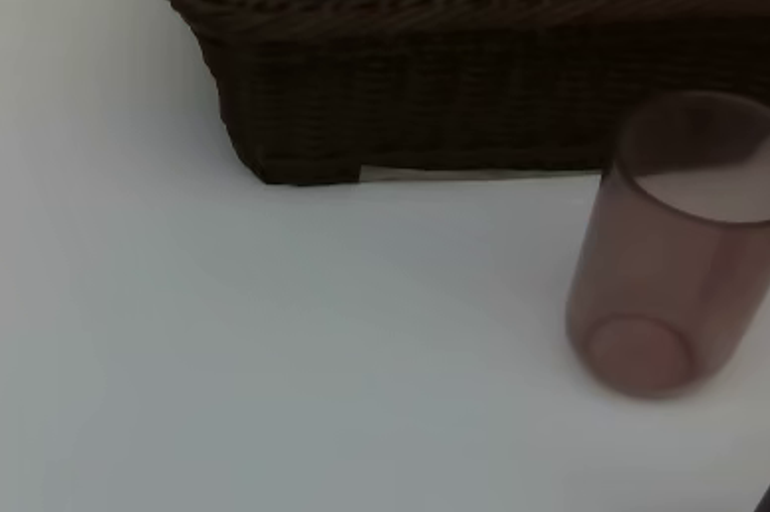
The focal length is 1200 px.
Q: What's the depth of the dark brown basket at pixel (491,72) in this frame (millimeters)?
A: Somewhere near 504 mm.
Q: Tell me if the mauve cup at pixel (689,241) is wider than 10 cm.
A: No.
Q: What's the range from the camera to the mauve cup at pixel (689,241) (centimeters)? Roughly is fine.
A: It's 41 cm away.
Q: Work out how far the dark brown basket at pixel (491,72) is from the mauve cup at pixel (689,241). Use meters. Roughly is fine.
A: Straight line: 0.13 m.
